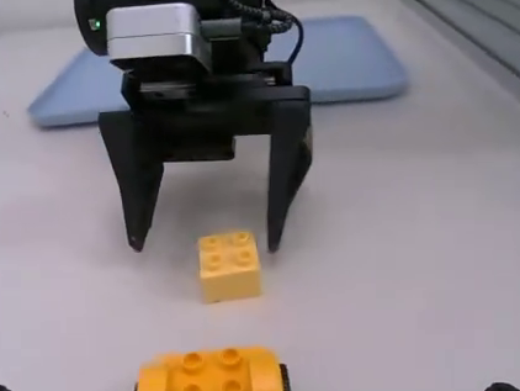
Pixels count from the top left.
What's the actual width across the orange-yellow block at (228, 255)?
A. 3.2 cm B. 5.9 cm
A
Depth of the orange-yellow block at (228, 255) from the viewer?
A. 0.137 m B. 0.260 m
B
